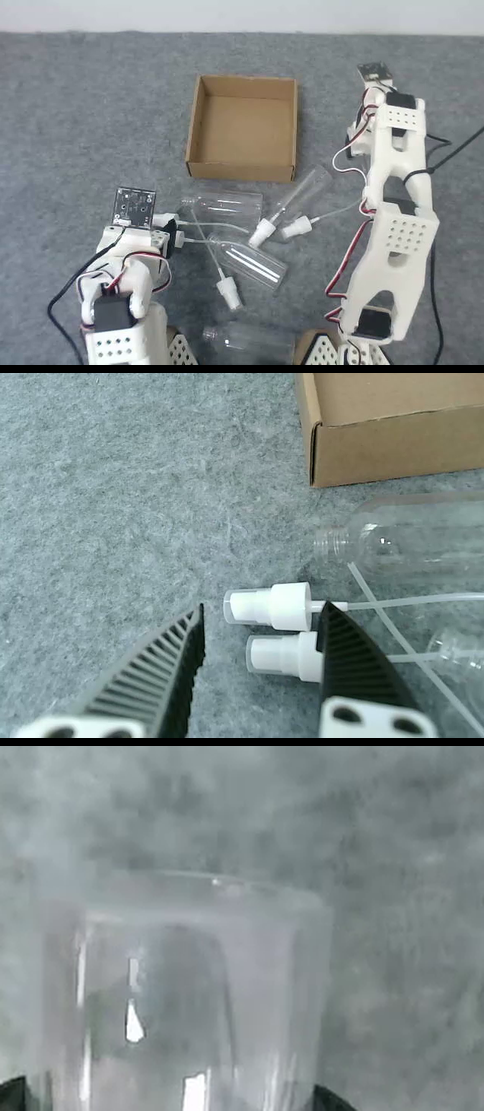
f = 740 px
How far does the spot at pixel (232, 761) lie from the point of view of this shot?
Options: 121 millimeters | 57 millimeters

121 millimeters

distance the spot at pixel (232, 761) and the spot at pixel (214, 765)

3 millimeters

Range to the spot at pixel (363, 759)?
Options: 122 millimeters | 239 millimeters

122 millimeters

